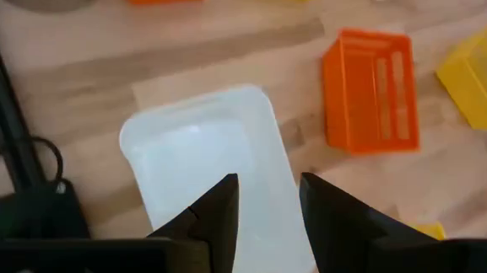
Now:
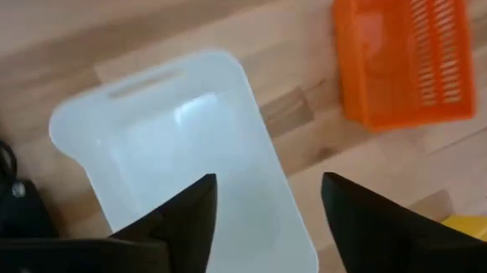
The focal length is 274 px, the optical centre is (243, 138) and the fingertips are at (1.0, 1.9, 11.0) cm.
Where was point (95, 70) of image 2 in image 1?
[133, 88]
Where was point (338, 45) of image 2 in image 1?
[325, 89]
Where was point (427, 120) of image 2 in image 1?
[389, 149]
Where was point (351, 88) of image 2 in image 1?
[337, 120]
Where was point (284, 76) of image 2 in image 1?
[284, 108]
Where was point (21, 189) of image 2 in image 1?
[61, 187]
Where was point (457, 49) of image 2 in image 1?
[406, 98]
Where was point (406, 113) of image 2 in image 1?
[371, 143]
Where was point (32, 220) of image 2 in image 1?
[68, 218]
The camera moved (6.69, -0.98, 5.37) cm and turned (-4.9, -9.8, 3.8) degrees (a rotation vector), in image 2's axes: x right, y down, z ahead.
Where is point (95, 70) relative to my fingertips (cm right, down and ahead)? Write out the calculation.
Match in image 1: (133, 88)
Lens distortion: small
Without the rotation = (133, 88) rotated by (4.9, 9.8, -3.8) degrees = (179, 72)
Shift in x = 179 - 95 = 84 px
Pixels from centre = 179 - 243 = -64 px
Depth = (focal length · move right - pixels from centre · move ahead) / shift = (274 · 6.69 - (-64) · 5.37) / 84 = (1833.06 - (-343.68)) / 84 = 2176.74 / 84 = 25.9 cm
Right of the camera ≈ -14.2 cm
Down from the camera ≈ -6.5 cm
From the fingertips = (right, down, depth) - fingertips = (-14.2, -6.5, 25.9) - (1.0, 1.9, 11.0) = (-15.2, -8.4, 14.9) cm
Would the fingertips close on that exact spot? no
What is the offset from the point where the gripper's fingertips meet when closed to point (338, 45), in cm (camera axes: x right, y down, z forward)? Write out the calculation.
Match in image 1: (325, 89)
Lens distortion: small
Without the rotation = (325, 89) rotated by (4.9, 9.8, -3.8) degrees = (377, 52)
Shift in x = 377 - 338 = 39 px
Pixels from centre = 377 - 243 = 134 px
Depth = (focal length · move right - pixels from centre · move ahead) / shift = (274 · 6.69 - 134 · 5.37) / 39 = (1833.06 - 719.58) / 39 = 1113.48 / 39 = 28.6 cm
Right of the camera = (x - centre x) · depth / focal length = (338 - 243) · 28.6 / 274 = 9.9 cm
Down from the camera = (y - centre y) · depth / focal length = (45 - 138) · 28.6 / 274 = -9.7 cm
From the fingertips = (right, down, depth) - fingertips = (9.9, -9.7, 28.6) - (1.0, 1.9, 11.0) = (8.9, -11.6, 17.6) cm
Would the fingertips close on that exact spot? no
